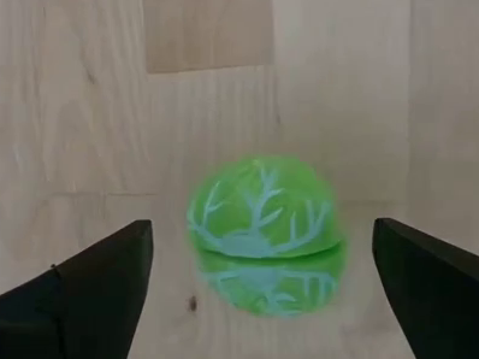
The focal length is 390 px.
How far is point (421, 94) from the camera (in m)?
0.14
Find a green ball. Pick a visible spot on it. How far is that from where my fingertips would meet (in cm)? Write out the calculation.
Where the fingertips would meet: pixel (262, 235), depth ~ 10.9 cm
Green ball: pixel (266, 237), depth ~ 11.1 cm
Ahead = object depth - fingertip depth = 11.1 - 10.9 = 0.2 cm
Right of the fingertips ~ 0.1 cm
Down from the fingertips ~ 0.1 cm
Total distance = sqrt(ahead**2 + right**2 + down**2) = sqrt(0.2**2 + 0.1**2 + 0.1**2) = 0.2 cm
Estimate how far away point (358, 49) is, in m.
0.14
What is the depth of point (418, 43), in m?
0.14
